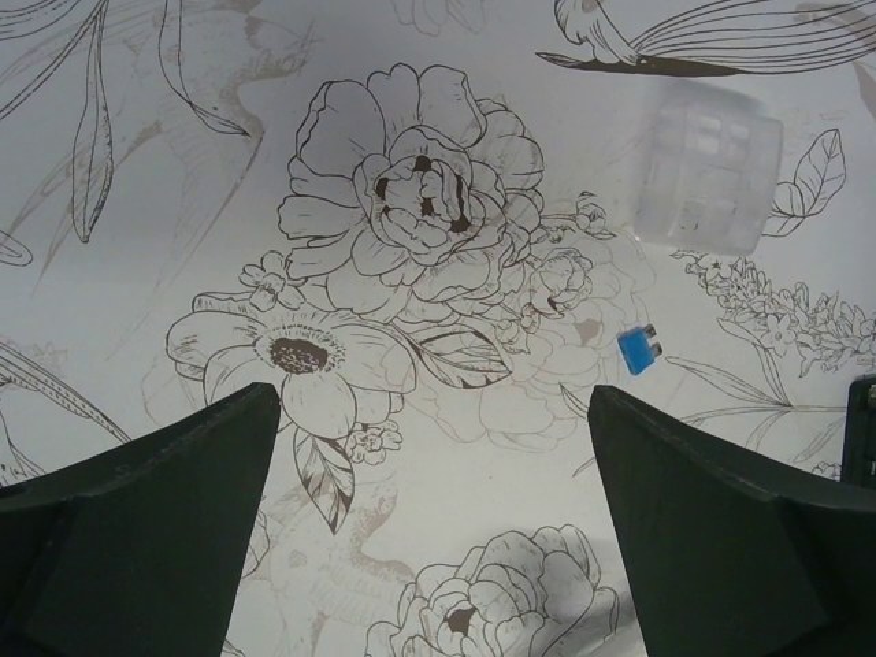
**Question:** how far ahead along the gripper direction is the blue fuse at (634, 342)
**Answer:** Approximately 0.074 metres.

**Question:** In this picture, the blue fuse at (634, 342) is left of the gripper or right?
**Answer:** Should be right.

